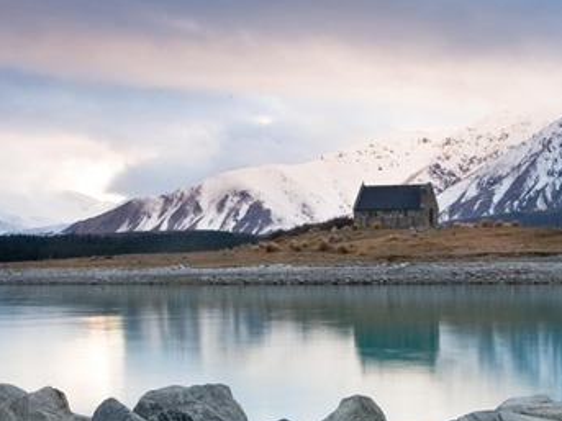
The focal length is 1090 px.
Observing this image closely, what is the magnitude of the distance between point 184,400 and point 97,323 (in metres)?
28.2

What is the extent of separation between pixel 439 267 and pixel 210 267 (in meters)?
19.8

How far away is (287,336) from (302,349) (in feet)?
12.7

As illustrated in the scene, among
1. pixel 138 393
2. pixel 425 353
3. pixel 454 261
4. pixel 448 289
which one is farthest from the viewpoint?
pixel 454 261

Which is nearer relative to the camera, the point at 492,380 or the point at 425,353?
the point at 492,380

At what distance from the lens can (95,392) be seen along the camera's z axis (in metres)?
21.5

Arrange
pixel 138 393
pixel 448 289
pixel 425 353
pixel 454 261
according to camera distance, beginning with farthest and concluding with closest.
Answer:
pixel 454 261 > pixel 448 289 > pixel 425 353 > pixel 138 393

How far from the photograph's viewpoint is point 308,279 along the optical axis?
65022mm

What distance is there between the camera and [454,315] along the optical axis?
127ft

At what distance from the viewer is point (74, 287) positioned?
72254 millimetres

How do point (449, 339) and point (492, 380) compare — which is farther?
point (449, 339)

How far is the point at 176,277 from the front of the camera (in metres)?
73.5

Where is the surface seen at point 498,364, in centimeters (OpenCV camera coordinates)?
(499, 353, 2474)

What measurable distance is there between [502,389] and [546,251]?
2054 inches

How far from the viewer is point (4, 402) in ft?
42.7

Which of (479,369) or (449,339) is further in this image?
(449,339)

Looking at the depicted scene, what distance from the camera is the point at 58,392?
14.8 m

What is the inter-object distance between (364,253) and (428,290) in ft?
77.2

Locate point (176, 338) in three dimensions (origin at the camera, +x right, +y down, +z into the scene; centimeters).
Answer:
(-325, 397, 3358)

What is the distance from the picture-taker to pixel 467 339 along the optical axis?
3017 cm

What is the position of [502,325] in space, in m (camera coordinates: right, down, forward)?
(7.06, 3.66, 34.55)

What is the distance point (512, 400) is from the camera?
15.2m

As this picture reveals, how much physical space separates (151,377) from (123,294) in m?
38.7
